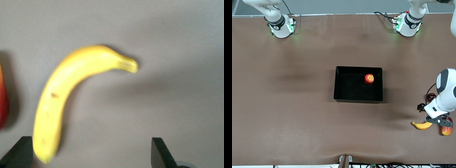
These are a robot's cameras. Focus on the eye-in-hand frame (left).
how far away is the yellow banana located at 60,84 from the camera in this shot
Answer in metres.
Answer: ~0.250 metres
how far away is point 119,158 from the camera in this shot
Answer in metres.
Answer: ~0.298 metres
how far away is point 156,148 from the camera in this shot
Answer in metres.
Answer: ~0.137 metres
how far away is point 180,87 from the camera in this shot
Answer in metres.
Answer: ~0.274 metres
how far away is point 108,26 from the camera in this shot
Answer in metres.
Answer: ~0.269 metres
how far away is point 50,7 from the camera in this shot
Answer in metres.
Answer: ~0.272 metres
